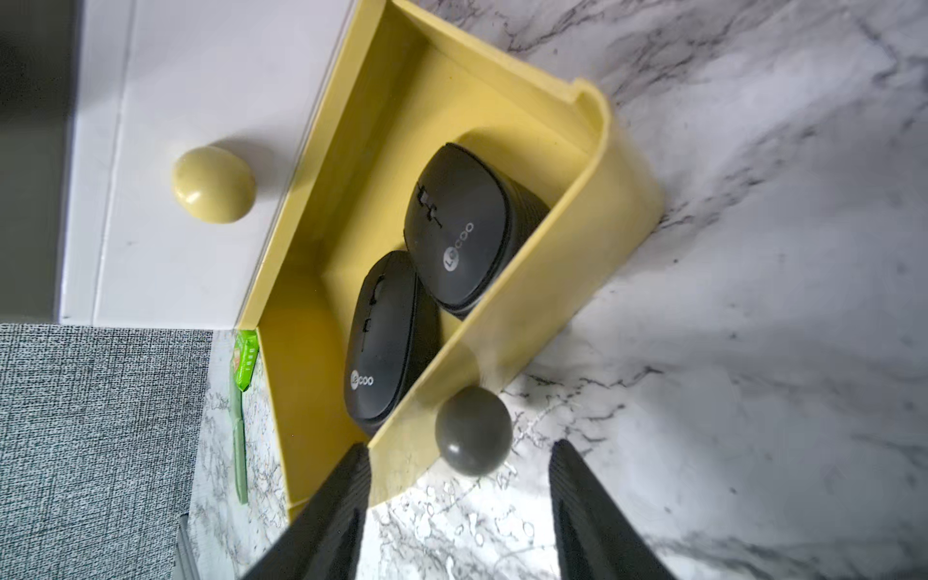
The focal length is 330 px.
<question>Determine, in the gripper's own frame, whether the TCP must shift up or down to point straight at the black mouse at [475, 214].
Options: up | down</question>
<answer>up</answer>
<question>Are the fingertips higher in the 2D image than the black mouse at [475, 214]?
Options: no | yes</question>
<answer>no</answer>
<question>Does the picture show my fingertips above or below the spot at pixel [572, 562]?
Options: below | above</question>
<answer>above</answer>
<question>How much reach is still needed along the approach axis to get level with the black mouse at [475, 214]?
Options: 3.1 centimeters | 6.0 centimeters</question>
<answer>6.0 centimeters</answer>
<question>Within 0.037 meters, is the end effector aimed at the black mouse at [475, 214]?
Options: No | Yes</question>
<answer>No</answer>
